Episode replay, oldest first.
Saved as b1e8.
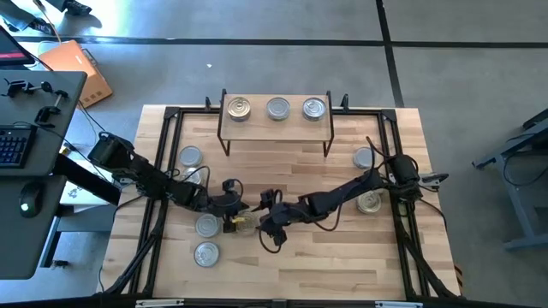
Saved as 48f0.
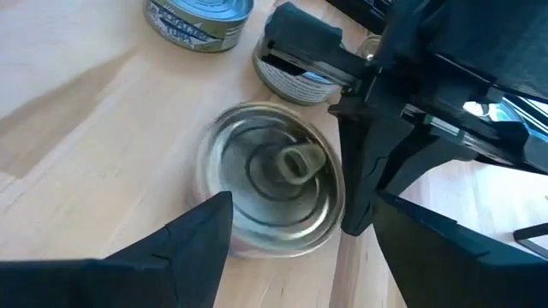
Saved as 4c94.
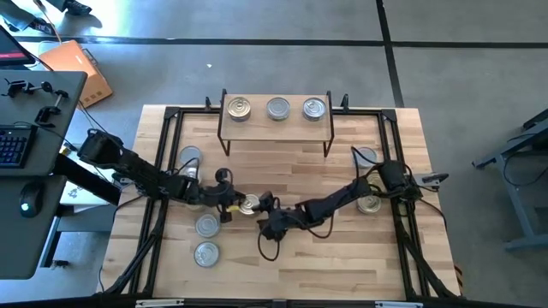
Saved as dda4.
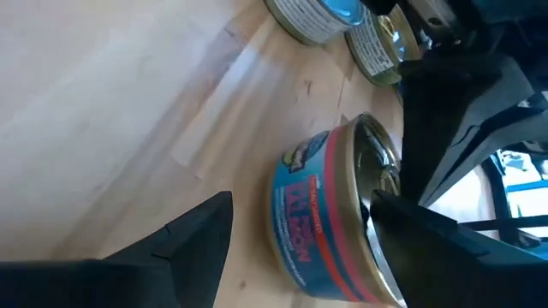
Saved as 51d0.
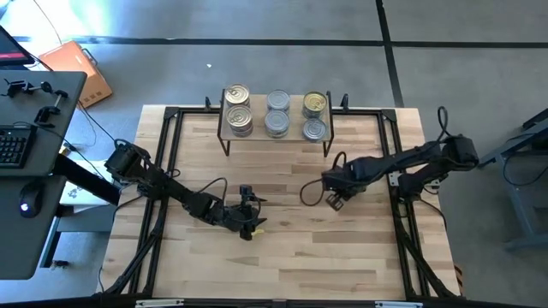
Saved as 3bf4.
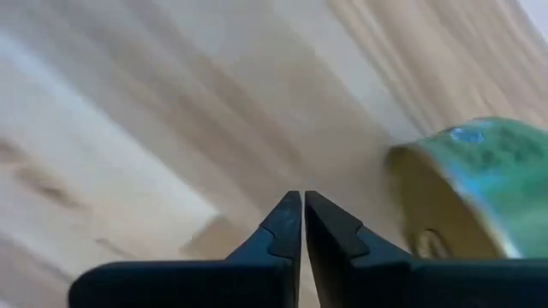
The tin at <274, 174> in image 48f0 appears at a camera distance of 16.0 centimeters.
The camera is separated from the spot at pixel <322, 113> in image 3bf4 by 12.7 centimeters.
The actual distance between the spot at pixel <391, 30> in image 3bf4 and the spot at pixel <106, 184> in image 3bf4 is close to 15.0 centimeters.
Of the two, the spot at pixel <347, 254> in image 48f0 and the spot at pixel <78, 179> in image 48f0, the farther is the spot at pixel <347, 254> in image 48f0.
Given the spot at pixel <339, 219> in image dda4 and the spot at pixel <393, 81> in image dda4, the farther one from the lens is the spot at pixel <393, 81> in image dda4.
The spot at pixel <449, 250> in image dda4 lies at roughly 6.4 centimeters from the camera.
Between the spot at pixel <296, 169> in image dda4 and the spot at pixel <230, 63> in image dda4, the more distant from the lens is the spot at pixel <230, 63> in image dda4.
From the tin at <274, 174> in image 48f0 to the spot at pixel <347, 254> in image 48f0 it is 8.6 centimeters.
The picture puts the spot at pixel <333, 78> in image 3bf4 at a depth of 12.3 centimeters.
